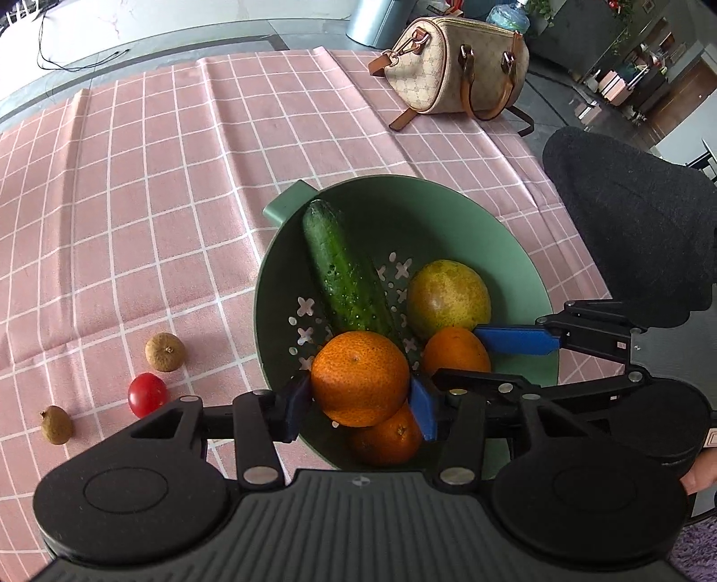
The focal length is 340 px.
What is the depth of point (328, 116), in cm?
32.7
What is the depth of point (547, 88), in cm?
180.7
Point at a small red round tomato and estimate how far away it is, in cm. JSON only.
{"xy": [148, 392], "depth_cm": 16.6}
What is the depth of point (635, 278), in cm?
32.9
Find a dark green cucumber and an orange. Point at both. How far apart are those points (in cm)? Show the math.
Dark green cucumber: at (349, 281), depth ≈ 17.8 cm
Orange: at (359, 372), depth ≈ 13.1 cm
Gap in the image plane ≈ 3.9 cm
Depth gap = 17.8 - 13.1 = 4.7 cm
Distance = √(gap in the image plane² + depth gap²) = √(3.9² + 4.7²) = 6.1 cm
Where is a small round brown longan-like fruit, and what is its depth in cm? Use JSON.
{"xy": [165, 352], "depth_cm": 17.8}
